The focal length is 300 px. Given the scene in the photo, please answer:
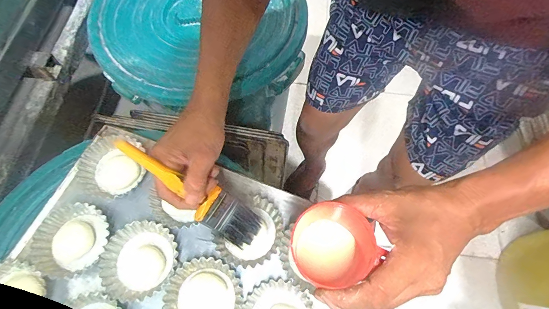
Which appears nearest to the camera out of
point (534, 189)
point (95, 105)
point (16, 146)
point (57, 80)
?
point (534, 189)

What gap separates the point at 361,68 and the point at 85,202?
1.556 feet

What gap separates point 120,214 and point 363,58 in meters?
0.45

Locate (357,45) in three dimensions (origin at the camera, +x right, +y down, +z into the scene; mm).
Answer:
(131, -171, 468)

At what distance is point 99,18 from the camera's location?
587 millimetres

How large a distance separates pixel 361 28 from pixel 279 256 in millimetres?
354

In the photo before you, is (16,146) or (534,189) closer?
(534,189)

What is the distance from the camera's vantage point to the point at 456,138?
458 millimetres

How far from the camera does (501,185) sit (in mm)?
244

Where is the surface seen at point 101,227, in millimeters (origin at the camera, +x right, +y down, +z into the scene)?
(-258, 109, 442)

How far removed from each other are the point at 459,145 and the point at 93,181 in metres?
0.57

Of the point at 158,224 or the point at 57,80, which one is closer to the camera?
the point at 158,224

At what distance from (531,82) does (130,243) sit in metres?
0.58

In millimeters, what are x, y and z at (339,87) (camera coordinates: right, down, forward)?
(113, -118, 522)

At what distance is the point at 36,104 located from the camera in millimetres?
576

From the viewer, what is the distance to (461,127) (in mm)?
447

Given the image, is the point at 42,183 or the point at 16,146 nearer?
the point at 42,183

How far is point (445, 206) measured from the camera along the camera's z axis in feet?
0.81

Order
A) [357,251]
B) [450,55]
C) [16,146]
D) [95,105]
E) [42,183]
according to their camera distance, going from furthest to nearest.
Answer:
[95,105] → [16,146] → [42,183] → [450,55] → [357,251]

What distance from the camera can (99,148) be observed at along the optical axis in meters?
0.46

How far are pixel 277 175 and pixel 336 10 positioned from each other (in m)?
0.38

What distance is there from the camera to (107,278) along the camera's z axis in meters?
0.40

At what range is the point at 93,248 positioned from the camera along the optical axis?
0.43 metres
